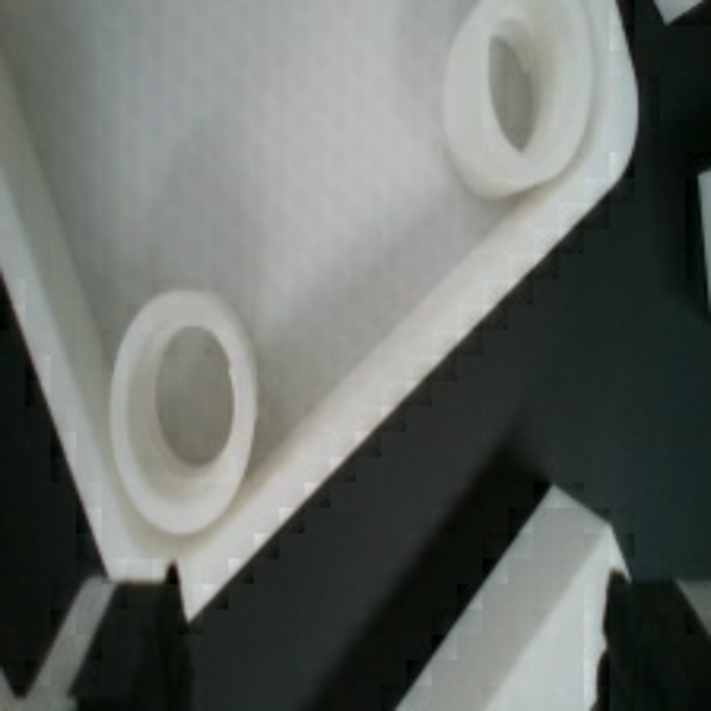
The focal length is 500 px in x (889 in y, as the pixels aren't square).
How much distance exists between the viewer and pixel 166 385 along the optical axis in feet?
0.472

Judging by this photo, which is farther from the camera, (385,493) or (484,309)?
(385,493)

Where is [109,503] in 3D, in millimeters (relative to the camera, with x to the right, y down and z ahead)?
(-61, 21, 121)

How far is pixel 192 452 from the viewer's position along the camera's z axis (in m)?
0.145

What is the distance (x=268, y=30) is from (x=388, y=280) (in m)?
0.054

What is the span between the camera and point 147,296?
142mm

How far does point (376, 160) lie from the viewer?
0.499ft

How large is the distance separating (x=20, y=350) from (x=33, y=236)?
0.030m

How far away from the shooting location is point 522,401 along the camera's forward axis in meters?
0.165

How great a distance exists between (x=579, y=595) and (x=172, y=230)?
0.128 metres

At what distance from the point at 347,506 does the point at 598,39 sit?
0.334 feet

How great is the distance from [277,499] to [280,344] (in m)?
0.033

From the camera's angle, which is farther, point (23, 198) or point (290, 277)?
point (290, 277)

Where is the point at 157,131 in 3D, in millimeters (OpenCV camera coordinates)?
(-57, -35, 142)

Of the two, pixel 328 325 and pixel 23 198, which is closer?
pixel 23 198

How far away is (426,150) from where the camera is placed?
154 millimetres

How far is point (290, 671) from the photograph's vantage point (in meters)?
0.154

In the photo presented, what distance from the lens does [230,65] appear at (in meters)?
0.144

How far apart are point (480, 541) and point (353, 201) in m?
0.074

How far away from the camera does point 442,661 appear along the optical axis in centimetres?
15.2

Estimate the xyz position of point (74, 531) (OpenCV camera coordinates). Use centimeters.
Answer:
(-8.0, 2.9, 14.2)
